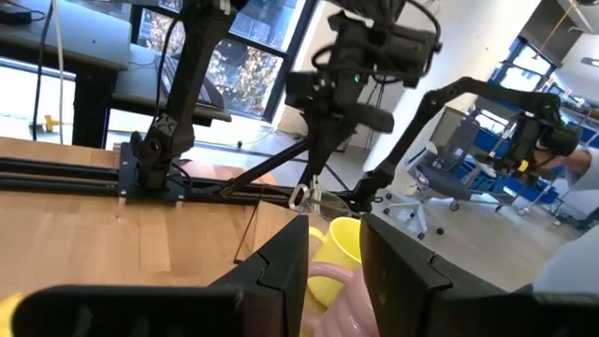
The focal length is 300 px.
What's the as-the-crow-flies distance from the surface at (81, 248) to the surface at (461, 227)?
Approx. 3.63m

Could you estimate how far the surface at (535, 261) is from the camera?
Approx. 3.38m

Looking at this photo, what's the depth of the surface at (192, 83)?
Approx. 0.53m

